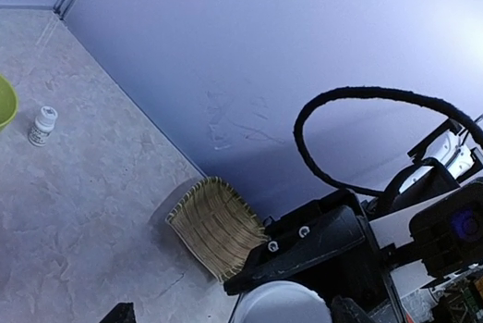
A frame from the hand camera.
Is the small white bottle near <42, 127> lost if only the left half of the frame is kept?
no
Where should a robot be, left or right of the small white bottle near <42, 127>, to pull it away from the side edge of the picture it's nearest?
right
